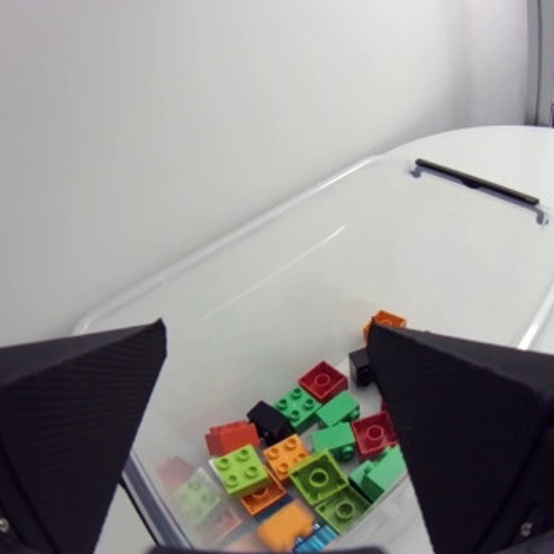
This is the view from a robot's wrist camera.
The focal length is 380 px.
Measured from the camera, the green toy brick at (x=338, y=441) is 25 centimetres away.
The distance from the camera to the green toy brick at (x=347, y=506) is 21 centimetres.
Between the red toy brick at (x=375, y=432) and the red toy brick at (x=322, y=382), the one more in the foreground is the red toy brick at (x=375, y=432).
